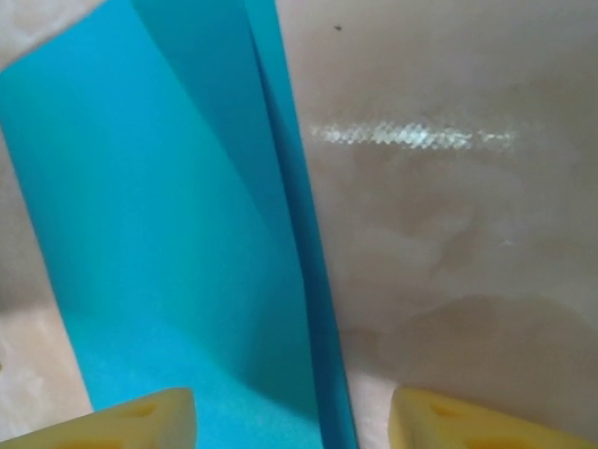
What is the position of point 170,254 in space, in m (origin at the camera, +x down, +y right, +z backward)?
(0.008, -0.033, -0.115)

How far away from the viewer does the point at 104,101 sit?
0.114 metres

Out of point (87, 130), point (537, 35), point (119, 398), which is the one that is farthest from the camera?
point (119, 398)

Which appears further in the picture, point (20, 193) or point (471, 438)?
point (20, 193)

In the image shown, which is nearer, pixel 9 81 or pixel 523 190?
pixel 523 190

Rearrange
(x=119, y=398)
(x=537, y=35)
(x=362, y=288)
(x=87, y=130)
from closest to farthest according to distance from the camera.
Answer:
(x=537, y=35) → (x=362, y=288) → (x=87, y=130) → (x=119, y=398)

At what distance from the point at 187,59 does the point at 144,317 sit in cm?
7.1

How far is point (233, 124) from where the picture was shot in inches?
3.80

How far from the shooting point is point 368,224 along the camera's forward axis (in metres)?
0.088

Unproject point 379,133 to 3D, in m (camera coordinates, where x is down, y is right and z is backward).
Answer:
(-0.017, 0.015, -0.083)

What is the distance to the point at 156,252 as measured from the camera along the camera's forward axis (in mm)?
117

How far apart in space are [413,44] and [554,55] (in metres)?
0.021

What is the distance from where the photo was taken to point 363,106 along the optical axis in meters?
0.083

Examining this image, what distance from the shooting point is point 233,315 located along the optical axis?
0.357 ft

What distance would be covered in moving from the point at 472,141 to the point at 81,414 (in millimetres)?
159

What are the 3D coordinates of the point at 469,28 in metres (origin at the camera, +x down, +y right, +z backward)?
(-0.031, 0.027, -0.072)

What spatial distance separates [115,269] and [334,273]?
0.070m

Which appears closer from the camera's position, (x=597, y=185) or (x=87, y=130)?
(x=597, y=185)

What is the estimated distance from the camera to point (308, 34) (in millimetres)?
85

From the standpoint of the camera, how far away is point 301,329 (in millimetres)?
100

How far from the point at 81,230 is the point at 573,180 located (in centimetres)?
12.4

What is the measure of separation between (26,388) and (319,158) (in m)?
0.161

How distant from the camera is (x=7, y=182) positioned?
146 millimetres
